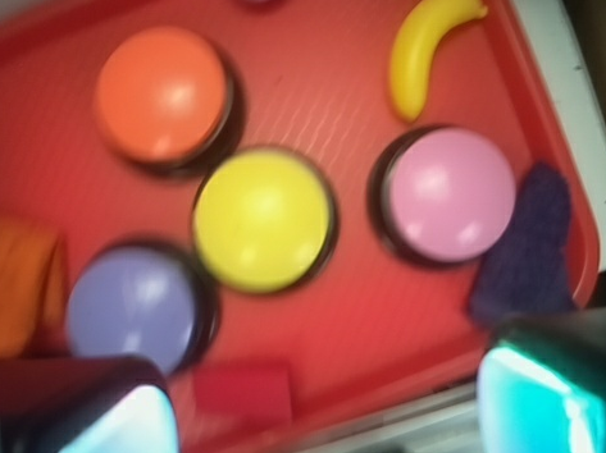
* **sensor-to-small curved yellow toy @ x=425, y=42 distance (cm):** 24.6
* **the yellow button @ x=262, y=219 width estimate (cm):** 7.9
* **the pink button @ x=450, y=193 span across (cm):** 7.6
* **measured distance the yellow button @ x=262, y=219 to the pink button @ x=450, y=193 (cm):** 10.2
